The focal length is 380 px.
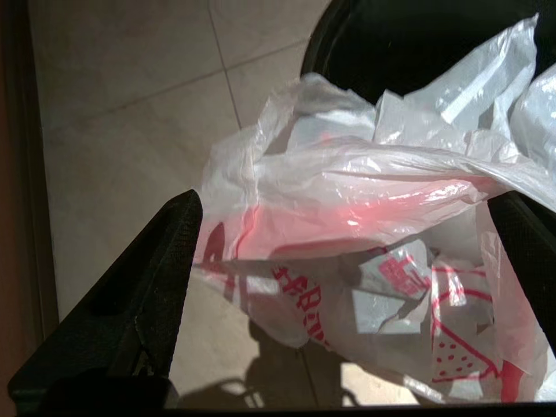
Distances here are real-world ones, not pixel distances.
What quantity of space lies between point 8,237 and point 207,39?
367mm

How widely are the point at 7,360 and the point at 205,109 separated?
0.38m

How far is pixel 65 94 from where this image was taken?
0.59 m

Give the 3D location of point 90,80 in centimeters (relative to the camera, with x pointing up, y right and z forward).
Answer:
(19.0, -27.7, 58.5)

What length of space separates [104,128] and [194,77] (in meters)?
0.15

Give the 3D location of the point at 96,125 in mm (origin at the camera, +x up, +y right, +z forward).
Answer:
(120, -260, 567)

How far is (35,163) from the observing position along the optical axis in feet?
1.81

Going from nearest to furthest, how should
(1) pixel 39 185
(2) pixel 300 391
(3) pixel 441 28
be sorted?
(3) pixel 441 28
(2) pixel 300 391
(1) pixel 39 185

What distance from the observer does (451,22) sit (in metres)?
0.29

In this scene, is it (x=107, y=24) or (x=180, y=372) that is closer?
(x=180, y=372)

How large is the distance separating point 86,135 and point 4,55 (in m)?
0.15

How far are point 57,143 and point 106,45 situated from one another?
0.17m

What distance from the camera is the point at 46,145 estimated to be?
0.58m

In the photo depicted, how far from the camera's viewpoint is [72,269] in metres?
0.52

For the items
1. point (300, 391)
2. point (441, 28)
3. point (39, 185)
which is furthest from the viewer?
point (39, 185)

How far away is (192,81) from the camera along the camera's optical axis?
550 mm

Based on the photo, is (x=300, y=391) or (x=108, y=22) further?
(x=108, y=22)

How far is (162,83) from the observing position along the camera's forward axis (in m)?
0.56

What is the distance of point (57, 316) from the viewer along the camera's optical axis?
516 mm

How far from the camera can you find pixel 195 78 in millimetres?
550

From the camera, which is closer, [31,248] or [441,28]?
[441,28]

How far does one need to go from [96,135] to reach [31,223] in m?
0.14

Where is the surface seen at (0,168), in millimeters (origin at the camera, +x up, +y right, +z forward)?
(49, -342, 496)
